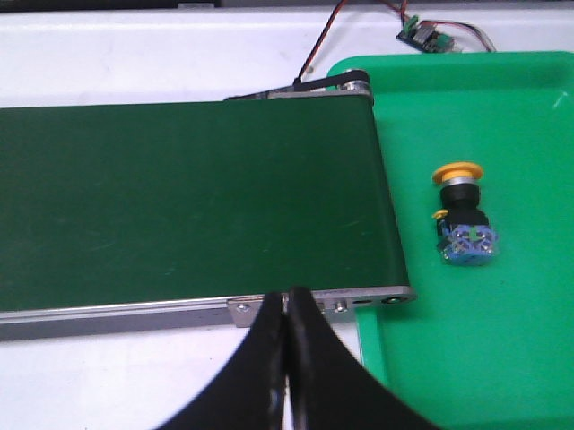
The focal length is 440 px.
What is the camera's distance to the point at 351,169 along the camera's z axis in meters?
0.30

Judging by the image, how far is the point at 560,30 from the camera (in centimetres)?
45.7

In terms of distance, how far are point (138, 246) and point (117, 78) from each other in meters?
0.21

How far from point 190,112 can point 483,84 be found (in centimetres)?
27.2

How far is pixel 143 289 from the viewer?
0.26 metres

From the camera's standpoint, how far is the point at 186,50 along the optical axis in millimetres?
432

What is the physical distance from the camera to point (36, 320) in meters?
0.26

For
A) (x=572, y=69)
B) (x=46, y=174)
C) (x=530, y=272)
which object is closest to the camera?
(x=46, y=174)

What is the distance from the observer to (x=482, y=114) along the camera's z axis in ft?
1.33

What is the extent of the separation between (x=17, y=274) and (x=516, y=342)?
329 millimetres

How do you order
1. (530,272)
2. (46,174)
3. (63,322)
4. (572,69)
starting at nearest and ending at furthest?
1. (63,322)
2. (46,174)
3. (530,272)
4. (572,69)

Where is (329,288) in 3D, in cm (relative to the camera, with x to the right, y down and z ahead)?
(2.7, 5.0, 26.1)

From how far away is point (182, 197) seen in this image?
0.939 feet

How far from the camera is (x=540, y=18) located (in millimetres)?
464

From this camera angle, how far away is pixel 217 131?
1.017 feet

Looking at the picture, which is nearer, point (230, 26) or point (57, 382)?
point (57, 382)

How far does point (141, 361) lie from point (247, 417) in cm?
27.4

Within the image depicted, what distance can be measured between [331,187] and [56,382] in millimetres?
226

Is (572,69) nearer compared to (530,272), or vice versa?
(530,272)

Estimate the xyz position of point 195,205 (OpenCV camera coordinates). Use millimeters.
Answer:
(-57, 1, 284)

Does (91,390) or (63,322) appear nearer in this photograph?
(63,322)

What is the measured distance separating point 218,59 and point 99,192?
0.20 m

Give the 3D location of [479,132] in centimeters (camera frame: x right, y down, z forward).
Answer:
(17.4, -6.5, 39.7)
